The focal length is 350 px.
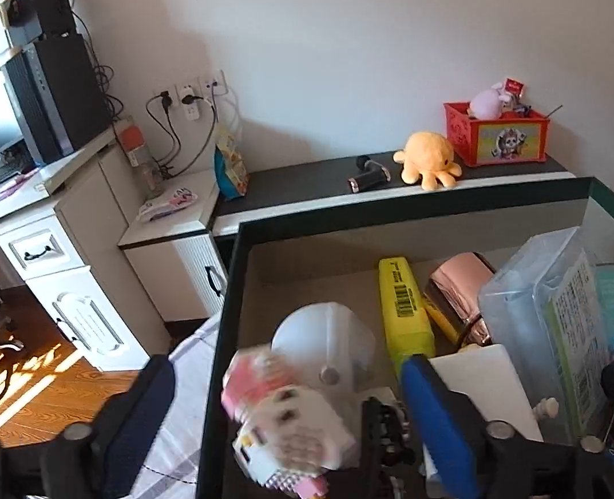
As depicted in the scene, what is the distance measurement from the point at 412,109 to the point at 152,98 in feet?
2.970

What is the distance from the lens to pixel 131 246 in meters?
0.954

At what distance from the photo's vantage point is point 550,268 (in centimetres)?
11.1

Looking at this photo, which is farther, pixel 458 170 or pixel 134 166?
pixel 134 166

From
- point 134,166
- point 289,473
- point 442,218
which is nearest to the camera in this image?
point 289,473

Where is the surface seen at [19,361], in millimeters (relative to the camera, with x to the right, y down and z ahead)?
(-1353, 517, 1185)

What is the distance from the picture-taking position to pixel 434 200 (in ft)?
0.725

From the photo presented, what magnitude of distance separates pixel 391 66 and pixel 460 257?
107.2cm

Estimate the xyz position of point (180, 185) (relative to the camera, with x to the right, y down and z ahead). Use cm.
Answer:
(-42.4, -22.1, 112.3)

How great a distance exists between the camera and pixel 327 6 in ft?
3.031

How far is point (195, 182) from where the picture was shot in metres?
1.112

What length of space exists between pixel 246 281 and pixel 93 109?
3.543ft

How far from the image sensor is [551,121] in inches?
44.10

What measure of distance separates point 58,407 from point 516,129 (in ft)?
6.175

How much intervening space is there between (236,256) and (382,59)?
1.085 m

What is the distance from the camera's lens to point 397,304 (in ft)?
0.648

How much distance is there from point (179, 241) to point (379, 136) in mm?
758

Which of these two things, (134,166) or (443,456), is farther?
(134,166)

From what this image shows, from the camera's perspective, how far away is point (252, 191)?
3.656ft

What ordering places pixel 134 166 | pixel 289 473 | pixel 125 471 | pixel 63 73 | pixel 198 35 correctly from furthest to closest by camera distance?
pixel 134 166, pixel 198 35, pixel 63 73, pixel 289 473, pixel 125 471

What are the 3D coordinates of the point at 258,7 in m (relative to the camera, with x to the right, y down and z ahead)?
(-0.140, -0.771, 0.917)

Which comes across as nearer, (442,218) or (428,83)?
(442,218)

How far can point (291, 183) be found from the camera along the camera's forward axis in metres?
1.109
